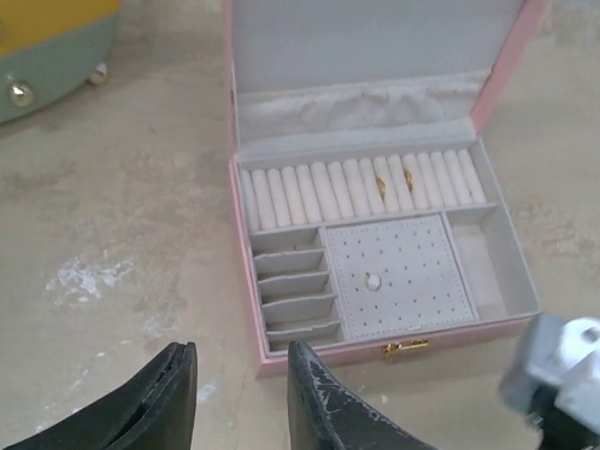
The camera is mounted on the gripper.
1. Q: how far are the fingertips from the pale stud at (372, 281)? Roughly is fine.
approximately 28 cm
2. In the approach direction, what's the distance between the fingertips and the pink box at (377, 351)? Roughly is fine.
approximately 15 cm
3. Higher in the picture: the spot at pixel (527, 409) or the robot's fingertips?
the robot's fingertips
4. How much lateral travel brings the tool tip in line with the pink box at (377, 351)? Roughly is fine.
right: 10 cm
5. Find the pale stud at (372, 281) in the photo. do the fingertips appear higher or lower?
lower
